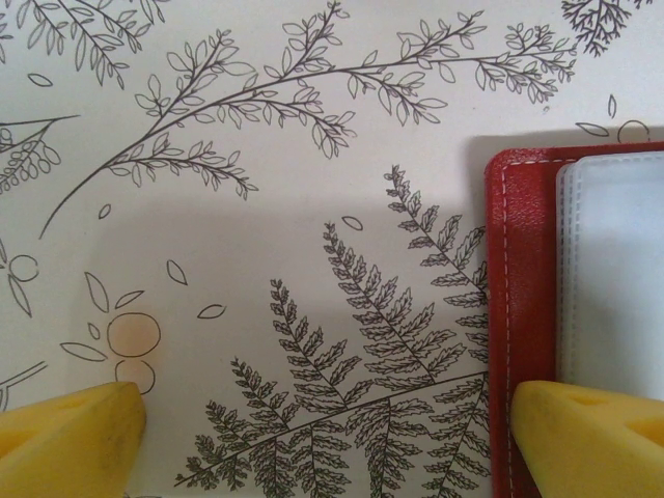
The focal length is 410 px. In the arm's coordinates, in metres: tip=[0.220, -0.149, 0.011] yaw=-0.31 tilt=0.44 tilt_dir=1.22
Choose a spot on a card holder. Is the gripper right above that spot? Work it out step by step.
Card holder: at (609, 196)
Where the gripper would land: (343, 395)
Gap right in the image ≈ 0.056 m
Gap up in the image ≈ 0.045 m
Image right, in the arm's axes = (cos(yaw), sin(yaw)) = (cos(-0.31), sin(-0.31)) = (0.952, -0.305)
Image up, in the arm's axes = (-sin(yaw), cos(yaw)) = (0.305, 0.952)
Move = gap right * image right + gap up * image up = 0.056 * (0.952, -0.305) + 0.045 * (0.305, 0.952) = (0.067, 0.026) m
New position = tip + move = (0.220, -0.149) + (0.067, 0.026) = (0.287, -0.123) m
Distance to move = sqrt(0.067^2 + 0.026^2) = 0.072 m
Lined up (within 0.02 m)? 0.072 >= 0.02, so no
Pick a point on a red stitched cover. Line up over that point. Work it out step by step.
Red stitched cover: at (520, 176)
Where the gripper would land: (343, 395)
Gap right in the image ≈ 0.040 m
Gap up in the image ≈ 0.049 m
Image right, in the arm's axes = (cos(yaw), sin(yaw)) = (cos(-0.31), sin(-0.31)) = (0.952, -0.305)
Image up, in the arm's axes = (-sin(yaw), cos(yaw)) = (0.305, 0.952)
Move = gap right * image right + gap up * image up = 0.040 * (0.952, -0.305) + 0.049 * (0.305, 0.952) = (0.053, 0.034) m
New position = tip + move = (0.220, -0.149) + (0.053, 0.034) = (0.273, -0.115) m
Distance to move = sqrt(0.053^2 + 0.034^2) = 0.063 m
Lined up before moving (within 0.02 m)? 0.063 >= 0.02, so no
